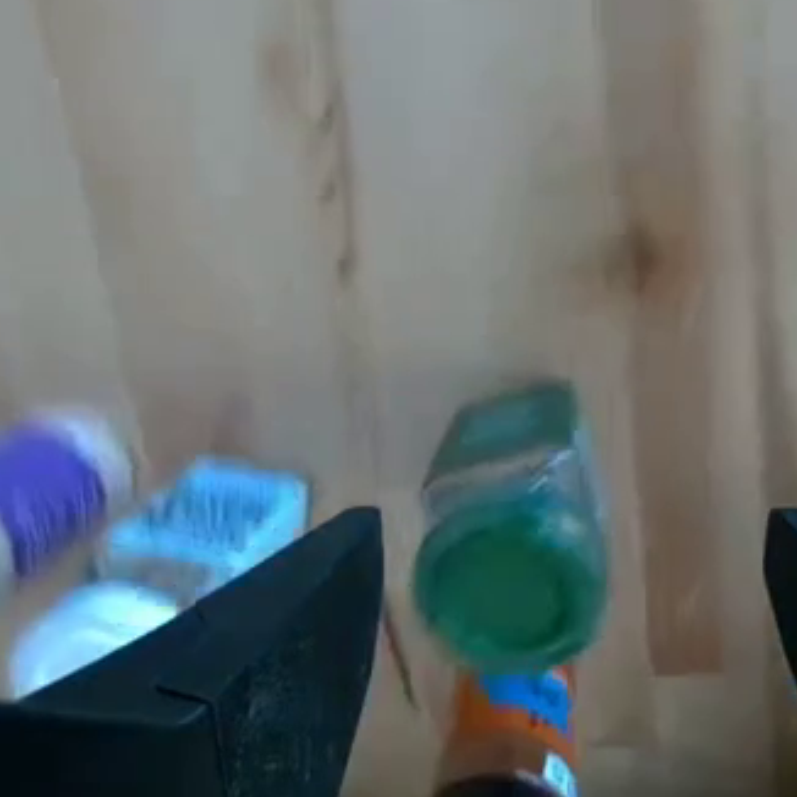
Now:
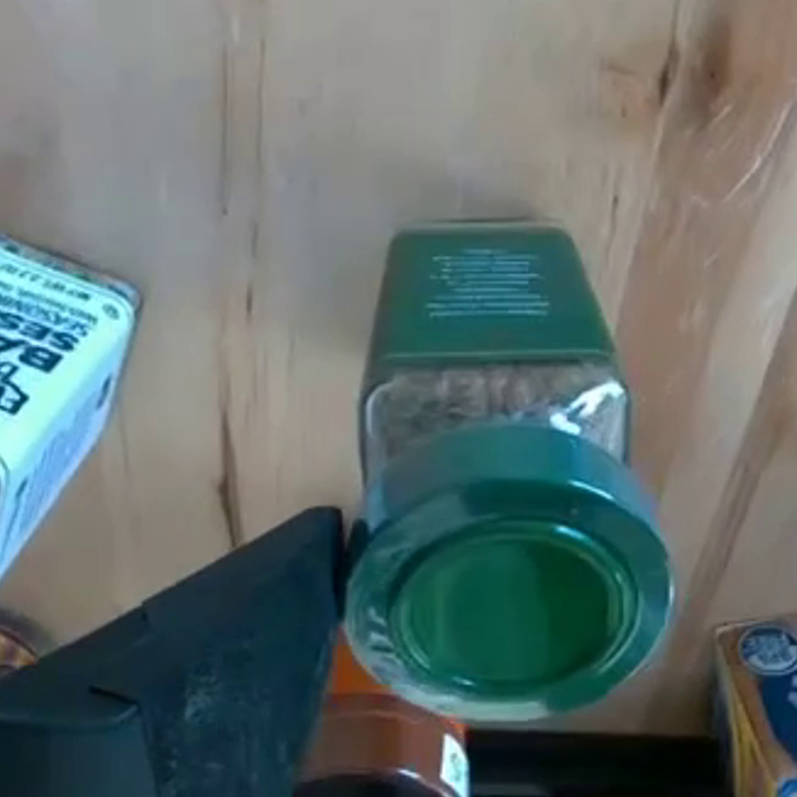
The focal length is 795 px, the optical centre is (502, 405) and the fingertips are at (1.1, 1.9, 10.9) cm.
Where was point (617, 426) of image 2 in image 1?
[568, 478]
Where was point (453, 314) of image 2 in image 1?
[477, 439]
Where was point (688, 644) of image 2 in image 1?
[784, 700]
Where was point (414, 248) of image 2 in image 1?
[467, 414]
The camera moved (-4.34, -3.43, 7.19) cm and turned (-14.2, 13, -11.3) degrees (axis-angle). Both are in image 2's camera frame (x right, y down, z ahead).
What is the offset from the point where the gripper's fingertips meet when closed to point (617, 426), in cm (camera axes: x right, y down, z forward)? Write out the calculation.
Same point in image 1: (568, 478)
Lens distortion: small
Corrected for the turn = (568, 478) rotated by (14.2, -13, 11.3) degrees = (391, 274)
Parallax in x = 391 - 617 = -226 px
Pixels from centre = 391 - 502 = -111 px
Depth = (focal length × move right - pixels from centre × move ahead) / parallax = (795 × (-4.34) - (-111) × 7.19) / (-226) = (-3450.3 - (-798.09)) / (-226) = -2652.21 / (-226) = 11.7 cm
Right of the camera = (x - centre x) × depth / focal length = (617 - 502) × 11.7 / 795 = 1.7 cm
Down from the camera = (y - centre y) × depth / focal length = (426 - 405) × 11.7 / 795 = 0.3 cm
From the fingertips = (right, down, depth) - fingertips = (1.7, 0.3, 11.7) - (1.1, 1.9, 10.9) = (0.6, -1.6, 0.8) cm
Would closing now pinch that exact spot? maybe
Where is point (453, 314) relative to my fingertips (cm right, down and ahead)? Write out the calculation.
Same point in image 1: (477, 439)
Lens distortion: small
Corrected for the turn = (477, 439) rotated by (14.2, -13, 11.3) degrees = (303, 213)
Parallax in x = 303 - 453 = -150 px
Pixels from centre = 303 - 502 = -199 px
Depth = (focal length × move right - pixels from centre × move ahead) / parallax = (795 × (-4.34) - (-199) × 7.19) / (-150) = (-3450.3 - (-1430.81)) / (-150) = -2019.49 / (-150) = 13.5 cm
Right of the camera = (x - centre x) × depth / focal length = (453 - 502) × 13.5 / 795 = -0.8 cm
Down from the camera = (y - centre y) × depth / focal length = (314 - 405) × 13.5 / 795 = -1.5 cm
From the fingertips = (right, down, depth) - fingertips = (-0.8, -1.5, 13.5) - (1.1, 1.9, 10.9) = (-1.9, -3.4, 2.6) cm
Would closing now pinch that exact spot? no
